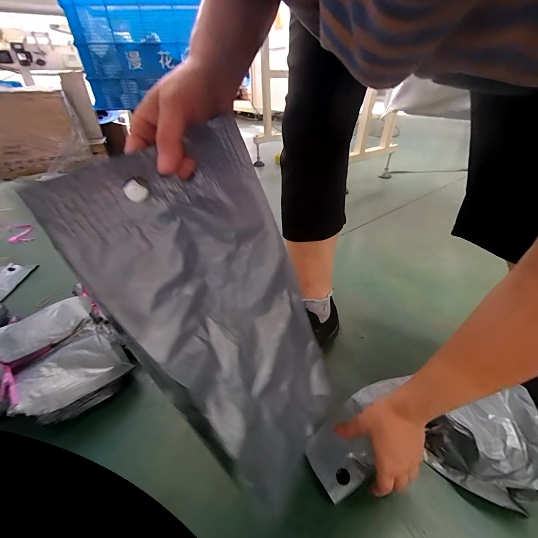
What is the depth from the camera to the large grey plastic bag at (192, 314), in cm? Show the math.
Edges: (128, 154), (272, 514)
Physical span parallel to the image plane ≈ 40.0 cm
Span in pixels = √((272 - 128)² + (514 - 154)²) = 388 px
Focal length ≈ 270 px
Depth = focal length · physical span / span in pixels = 270 · 40.0 / 388 = 27.8 cm
